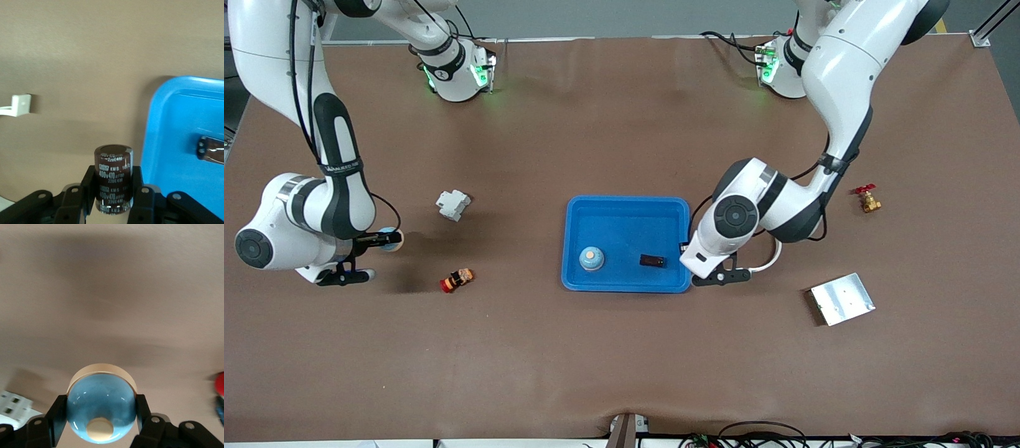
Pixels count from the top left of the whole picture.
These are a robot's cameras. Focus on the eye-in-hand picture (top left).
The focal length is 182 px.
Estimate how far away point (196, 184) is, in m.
0.248
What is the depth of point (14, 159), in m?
0.255
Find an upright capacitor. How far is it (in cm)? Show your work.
Position in the image: (114, 179)
Endpoints: (113, 144), (113, 214)
Size in pixels = 214 − 144 = 70 px
Real size ≈ 5.1 cm
Depth = focal length × real size ÷ size in pixels = 182 × 5.1 ÷ 70 = 13.3 cm
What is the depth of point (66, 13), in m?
0.203
